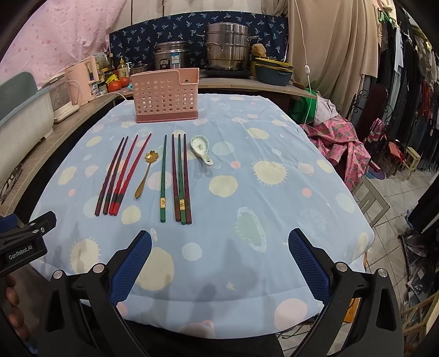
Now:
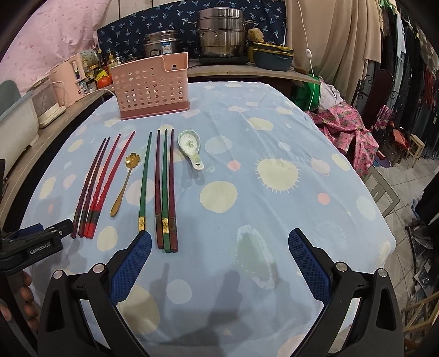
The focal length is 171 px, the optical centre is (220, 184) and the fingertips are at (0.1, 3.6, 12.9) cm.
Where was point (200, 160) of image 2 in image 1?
[210, 158]
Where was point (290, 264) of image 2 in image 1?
[278, 236]
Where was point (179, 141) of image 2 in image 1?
[192, 144]
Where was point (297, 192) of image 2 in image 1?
[284, 186]
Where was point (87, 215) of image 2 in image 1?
[111, 197]
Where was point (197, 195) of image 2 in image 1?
[207, 184]
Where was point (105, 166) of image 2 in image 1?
[126, 160]
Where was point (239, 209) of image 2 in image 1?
[239, 195]
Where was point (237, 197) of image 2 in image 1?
[237, 187]
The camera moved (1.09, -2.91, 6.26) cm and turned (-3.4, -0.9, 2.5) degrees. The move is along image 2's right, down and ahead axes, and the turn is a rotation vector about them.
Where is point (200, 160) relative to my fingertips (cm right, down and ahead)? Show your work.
Same point in image 1: (210, 158)
Lens distortion: small
Corrected for the turn = (210, 158) rotated by (3.4, 0.9, -2.5) degrees = (211, 148)
Parallax in y = 148 - 160 = -12 px
Pixels from centre = 148 - 184 = -36 px
Depth = (focal length * move down - pixels from centre * move ahead) / parallax = (171 * (-2.91) - (-36) * 6.26) / (-12) = (-497.61 - (-225.36)) / (-12) = -272.25 / (-12) = 22.7 cm
Right of the camera: about -2.8 cm
Down from the camera: about -3.3 cm
From the fingertips = (right, down, depth) - fingertips = (-2.8, -3.3, 22.7) - (0.1, 3.6, 12.9) = (-2.9, -6.9, 9.8) cm
If I closed now, would that point be between the fingertips? no
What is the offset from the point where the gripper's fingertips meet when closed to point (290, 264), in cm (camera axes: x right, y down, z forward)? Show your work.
Same point in image 1: (278, 236)
Lens distortion: too large to triangulate
Estimated depth: about 15.2 cm
Right of the camera: about 7.2 cm
Down from the camera: about 8.3 cm
From the fingertips = (right, down, depth) - fingertips = (7.2, 8.3, 15.2) - (0.1, 3.6, 12.9) = (7.1, 4.7, 2.3) cm
If I closed now, would that point be between the fingertips? no
